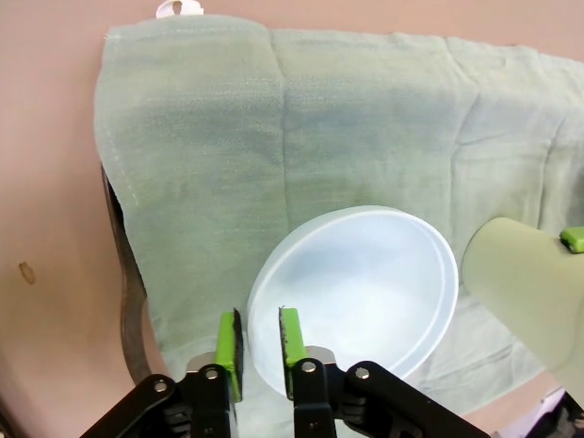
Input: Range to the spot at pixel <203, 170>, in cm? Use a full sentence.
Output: Measured from the camera, the spot at pixel <203, 170> is 16.1 centimeters away.
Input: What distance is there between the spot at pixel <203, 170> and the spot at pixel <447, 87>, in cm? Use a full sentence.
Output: The distance of the spot at pixel <203, 170> from the spot at pixel <447, 87> is about 14.1 centimeters.
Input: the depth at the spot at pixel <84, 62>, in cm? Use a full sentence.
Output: The camera depth at the spot at pixel <84, 62> is 14.7 centimeters.
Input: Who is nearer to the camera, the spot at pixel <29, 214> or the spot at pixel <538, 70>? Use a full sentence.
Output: Between the spot at pixel <29, 214> and the spot at pixel <538, 70>, the one more in the foreground is the spot at pixel <29, 214>.
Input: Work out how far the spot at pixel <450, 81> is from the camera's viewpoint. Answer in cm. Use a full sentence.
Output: The z-distance from the camera to the spot at pixel <450, 81> is 17.1 centimeters.
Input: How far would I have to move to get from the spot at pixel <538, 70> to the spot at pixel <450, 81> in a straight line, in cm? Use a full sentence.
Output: The spot at pixel <450, 81> lies at a distance from the spot at pixel <538, 70> of about 11.1 centimeters.
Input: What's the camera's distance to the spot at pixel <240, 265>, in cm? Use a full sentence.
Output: The z-distance from the camera to the spot at pixel <240, 265> is 18.9 centimeters.
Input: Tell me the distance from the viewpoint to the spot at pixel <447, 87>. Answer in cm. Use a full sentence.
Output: From the viewpoint of this photo, the spot at pixel <447, 87> is 17.1 centimeters away.
